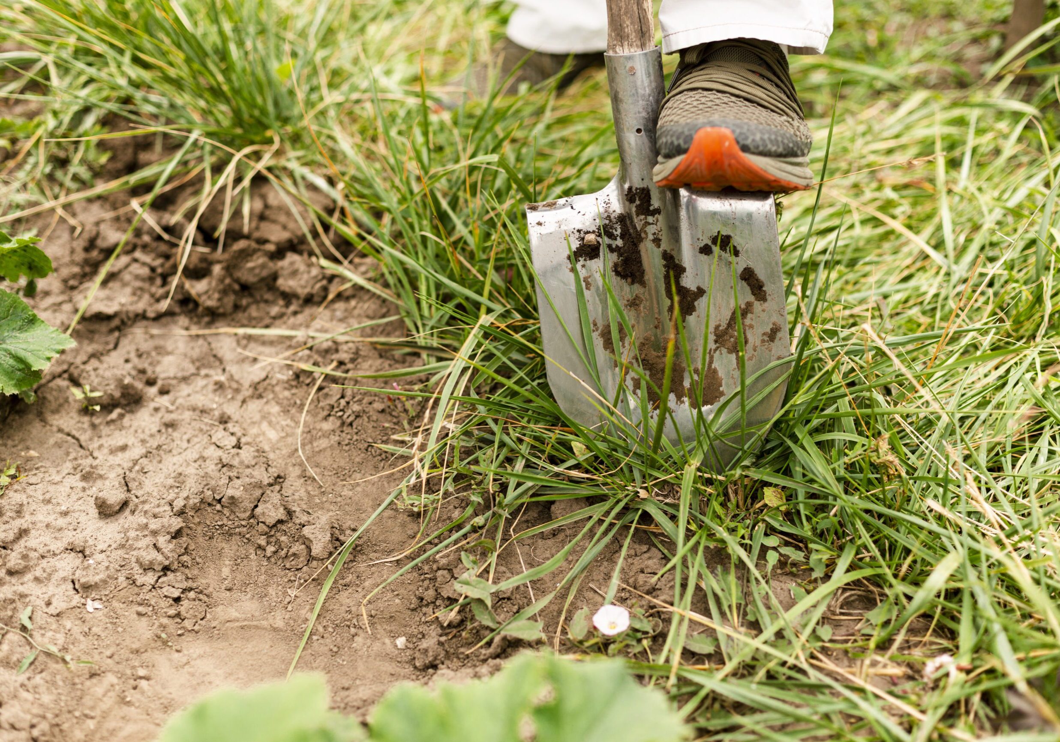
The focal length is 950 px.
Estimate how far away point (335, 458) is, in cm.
83.9
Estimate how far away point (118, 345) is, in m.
0.924
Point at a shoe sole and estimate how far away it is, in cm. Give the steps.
Position in the image: (731, 167)
Edges: (657, 164), (812, 175)
Apparent size = √((812 − 657)² + (175 − 164)²) = 155 px
Physical size ≈ 11.2 cm
Depth = focal length × physical size / apparent size = 950 × 11.2 / 155 = 68.6 cm
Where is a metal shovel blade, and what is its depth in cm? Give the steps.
Position in the image: (660, 297)
Edges: (606, 58), (711, 469)
Apparent size = √((711 − 606)² + (469 − 58)²) = 424 px
Physical size ≈ 34.3 cm
Depth = focal length × physical size / apparent size = 950 × 34.3 / 424 = 76.9 cm
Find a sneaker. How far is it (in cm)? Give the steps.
Position in the image: (734, 121)
Edges: (702, 45), (761, 189)
Apparent size = √((761 − 702)² + (189 − 45)²) = 156 px
Physical size ≈ 11.7 cm
Depth = focal length × physical size / apparent size = 950 × 11.7 / 156 = 71.2 cm
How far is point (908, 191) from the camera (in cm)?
107.9
